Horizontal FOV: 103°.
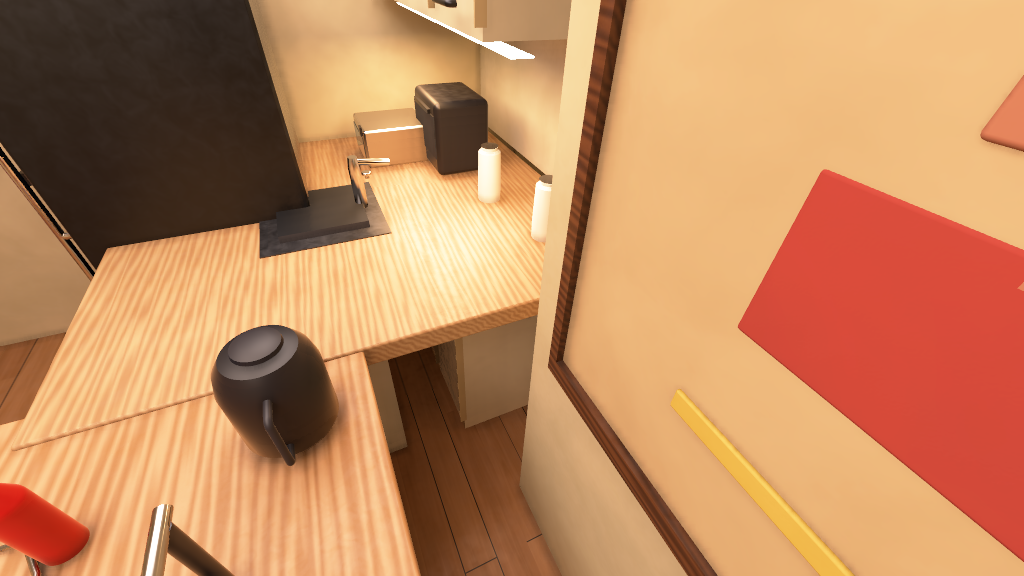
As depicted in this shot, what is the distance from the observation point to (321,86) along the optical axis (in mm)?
2225

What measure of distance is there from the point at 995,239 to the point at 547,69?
1837mm

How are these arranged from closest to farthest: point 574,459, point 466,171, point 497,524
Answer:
point 574,459
point 497,524
point 466,171

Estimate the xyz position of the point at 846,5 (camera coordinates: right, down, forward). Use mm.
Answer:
(258, -218, 319)

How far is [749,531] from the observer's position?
0.547 m

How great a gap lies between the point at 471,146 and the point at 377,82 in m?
0.789

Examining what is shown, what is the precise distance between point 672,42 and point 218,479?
114.7 centimetres

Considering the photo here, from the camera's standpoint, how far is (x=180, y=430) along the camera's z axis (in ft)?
3.186

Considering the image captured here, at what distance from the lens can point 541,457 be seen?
1.442m

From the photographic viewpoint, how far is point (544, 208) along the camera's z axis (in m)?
1.546

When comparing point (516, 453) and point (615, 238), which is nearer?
point (615, 238)

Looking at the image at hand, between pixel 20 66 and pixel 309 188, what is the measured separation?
0.891 meters

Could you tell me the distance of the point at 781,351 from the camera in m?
0.438

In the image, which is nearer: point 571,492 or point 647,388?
point 647,388

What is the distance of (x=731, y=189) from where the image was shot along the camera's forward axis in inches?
17.63

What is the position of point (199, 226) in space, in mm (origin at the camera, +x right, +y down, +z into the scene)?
(-1198, -236, 1582)

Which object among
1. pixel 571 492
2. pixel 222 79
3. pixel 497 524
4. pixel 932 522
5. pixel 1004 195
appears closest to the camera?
pixel 1004 195

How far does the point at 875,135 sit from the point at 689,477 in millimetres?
515

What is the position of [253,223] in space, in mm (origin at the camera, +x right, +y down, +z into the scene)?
(-1040, -259, 1660)

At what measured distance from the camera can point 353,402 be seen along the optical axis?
104.8cm

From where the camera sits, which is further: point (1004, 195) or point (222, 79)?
point (222, 79)

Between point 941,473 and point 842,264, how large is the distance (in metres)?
0.183

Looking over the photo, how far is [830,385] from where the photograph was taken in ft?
1.311
